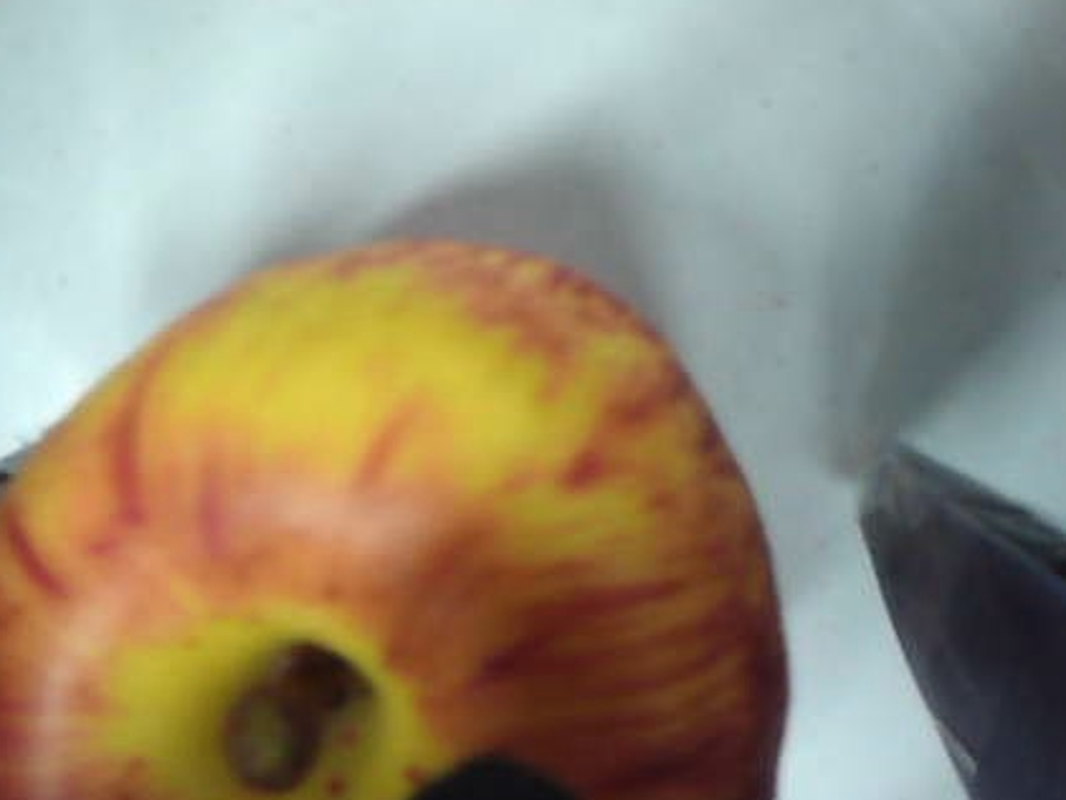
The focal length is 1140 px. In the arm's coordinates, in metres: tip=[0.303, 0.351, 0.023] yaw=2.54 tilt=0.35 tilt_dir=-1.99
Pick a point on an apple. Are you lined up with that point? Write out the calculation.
Apple: at (406, 515)
Spot straight below the gripper: (472, 467)
Error right in the image ~ -0.001 m
Error up in the image ~ 0.010 m (measured in the arm's xy plane; from this camera angle, the point appears below the landing spot)
Image right, in the arm's axes = (cos(yaw), sin(yaw)) = (cos(2.54), sin(2.54)) = (-0.824, 0.566)
Image up, in the arm's axes = (-sin(yaw), cos(yaw)) = (-0.566, -0.824)
Move = error right * image right + error up * image up = -0.001 * (-0.824, 0.566) + 0.010 * (-0.566, -0.824) = (-0.005, -0.009) m
Goal = tip + move = (0.303, 0.351) + (-0.005, -0.009) = (0.298, 0.342) m
Length of the move = sqrt((-0.005)**2 + (-0.009)**2) = 0.010 m
Lined up (within 0.02 m)? 0.010 < 0.02, so yes
